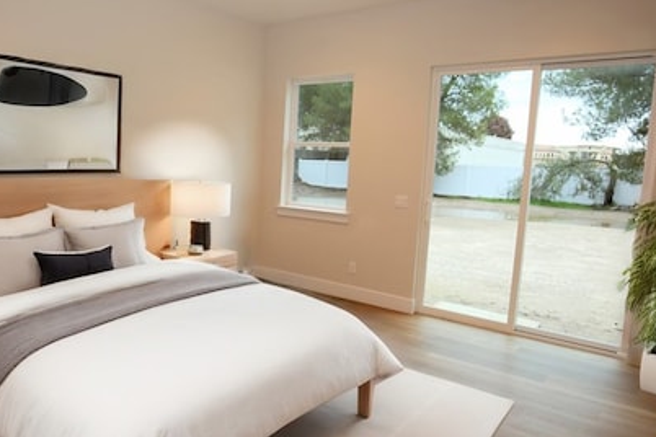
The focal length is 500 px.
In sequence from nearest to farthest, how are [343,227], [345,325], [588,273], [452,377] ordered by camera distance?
[345,325] < [452,377] < [588,273] < [343,227]

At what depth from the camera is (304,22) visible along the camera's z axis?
16.7 feet

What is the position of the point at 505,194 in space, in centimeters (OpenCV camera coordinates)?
(145, -20, 448)

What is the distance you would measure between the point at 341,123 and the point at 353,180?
62cm

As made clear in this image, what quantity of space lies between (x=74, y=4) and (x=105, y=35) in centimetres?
32

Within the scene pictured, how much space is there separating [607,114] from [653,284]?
51.4 inches

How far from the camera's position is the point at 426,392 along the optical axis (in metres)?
3.19

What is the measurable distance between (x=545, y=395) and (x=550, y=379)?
11.4 inches

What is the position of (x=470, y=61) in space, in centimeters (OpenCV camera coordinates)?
(116, -132, 440)

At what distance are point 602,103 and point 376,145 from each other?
1778 mm

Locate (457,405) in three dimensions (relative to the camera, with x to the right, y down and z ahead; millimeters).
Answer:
(735, 1096, 3078)

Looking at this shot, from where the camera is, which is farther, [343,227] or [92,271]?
[343,227]

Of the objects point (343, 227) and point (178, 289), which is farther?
point (343, 227)

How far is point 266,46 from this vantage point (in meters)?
5.36

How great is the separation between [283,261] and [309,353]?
3.24m

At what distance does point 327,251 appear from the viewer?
5219 mm

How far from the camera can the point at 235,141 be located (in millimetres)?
5159

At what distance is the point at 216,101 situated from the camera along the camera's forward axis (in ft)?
15.9

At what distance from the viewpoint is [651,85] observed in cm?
393

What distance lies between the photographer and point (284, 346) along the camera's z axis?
7.38 feet

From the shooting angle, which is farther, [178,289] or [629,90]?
[629,90]

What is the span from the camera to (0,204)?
309cm

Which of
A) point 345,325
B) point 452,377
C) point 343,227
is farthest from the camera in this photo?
point 343,227
